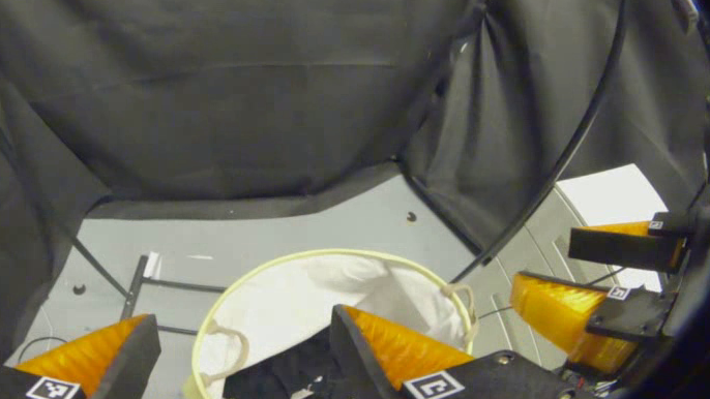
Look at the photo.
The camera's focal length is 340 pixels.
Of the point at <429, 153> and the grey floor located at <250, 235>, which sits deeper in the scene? The point at <429, 153>.
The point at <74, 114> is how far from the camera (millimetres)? 610 mm.
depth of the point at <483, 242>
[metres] 1.169 m.
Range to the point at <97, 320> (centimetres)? 69.6 cm.
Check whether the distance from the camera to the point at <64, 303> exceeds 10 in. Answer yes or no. Yes.
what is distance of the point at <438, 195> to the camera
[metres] 1.230 m.
